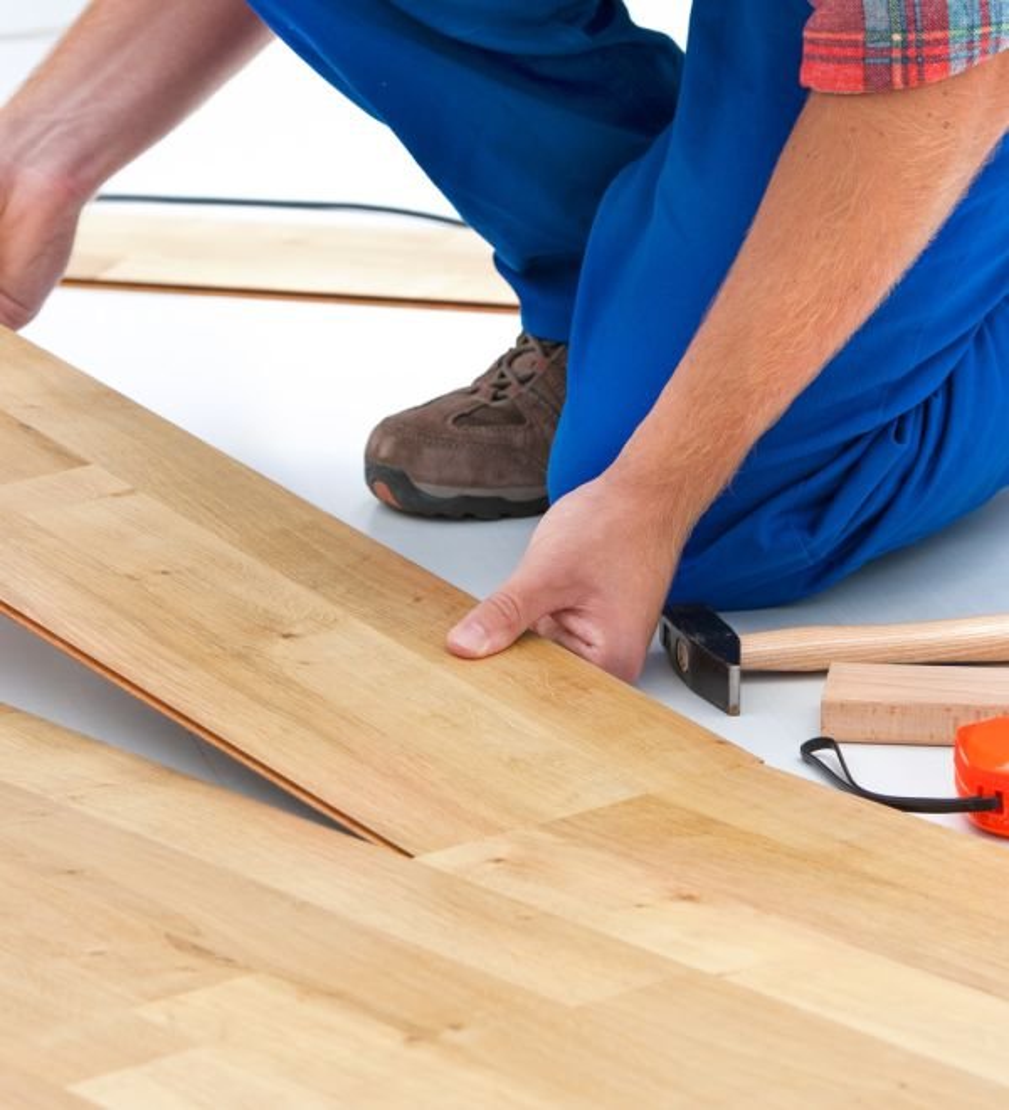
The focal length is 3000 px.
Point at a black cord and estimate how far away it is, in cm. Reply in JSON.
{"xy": [278, 204], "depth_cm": 288.1}
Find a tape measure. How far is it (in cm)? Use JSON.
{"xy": [969, 774], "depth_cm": 156.6}
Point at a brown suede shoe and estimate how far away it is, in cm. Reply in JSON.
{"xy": [475, 441], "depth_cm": 197.1}
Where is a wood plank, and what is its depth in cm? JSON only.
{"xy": [288, 256], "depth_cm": 260.6}
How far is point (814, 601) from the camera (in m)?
1.858
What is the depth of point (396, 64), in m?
1.901
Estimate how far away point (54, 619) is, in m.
1.634
